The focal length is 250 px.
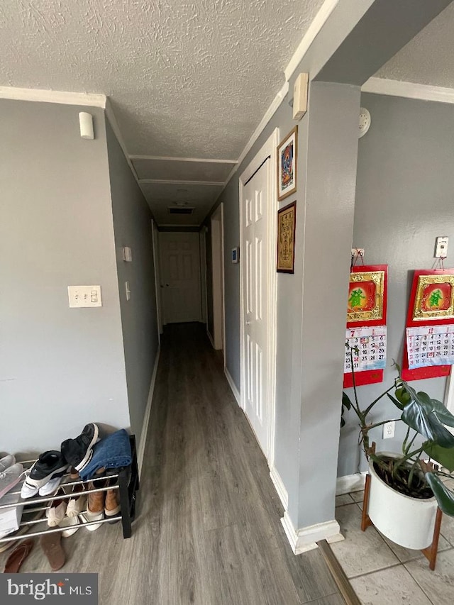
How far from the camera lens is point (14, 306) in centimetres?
132

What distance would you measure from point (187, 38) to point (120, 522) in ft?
7.29

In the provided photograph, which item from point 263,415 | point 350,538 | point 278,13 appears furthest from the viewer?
point 263,415

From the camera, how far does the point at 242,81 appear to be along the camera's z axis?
116 centimetres

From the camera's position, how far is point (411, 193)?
50.4 inches

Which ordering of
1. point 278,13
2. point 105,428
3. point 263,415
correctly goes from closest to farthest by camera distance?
point 278,13, point 105,428, point 263,415

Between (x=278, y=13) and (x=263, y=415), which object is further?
(x=263, y=415)

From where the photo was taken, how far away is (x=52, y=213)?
1283 millimetres

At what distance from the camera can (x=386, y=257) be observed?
4.30ft

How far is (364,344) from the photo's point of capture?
1.34 metres

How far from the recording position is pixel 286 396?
54.5 inches

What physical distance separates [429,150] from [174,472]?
2.37 metres

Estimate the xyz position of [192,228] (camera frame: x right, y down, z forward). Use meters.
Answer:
(-0.71, -1.54, 5.25)

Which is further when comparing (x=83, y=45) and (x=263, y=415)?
(x=263, y=415)

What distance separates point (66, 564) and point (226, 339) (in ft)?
7.09

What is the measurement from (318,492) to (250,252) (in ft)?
4.81

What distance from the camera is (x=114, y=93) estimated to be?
1229 mm

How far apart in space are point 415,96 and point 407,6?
0.76 m

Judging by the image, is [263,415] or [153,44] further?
[263,415]

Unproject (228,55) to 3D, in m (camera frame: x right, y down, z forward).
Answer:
(0.01, -0.98, 1.00)

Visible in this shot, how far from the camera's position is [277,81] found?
1167mm

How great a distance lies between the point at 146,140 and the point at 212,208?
195cm

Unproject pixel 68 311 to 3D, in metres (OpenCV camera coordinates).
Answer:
(-0.85, 0.05, 1.36)
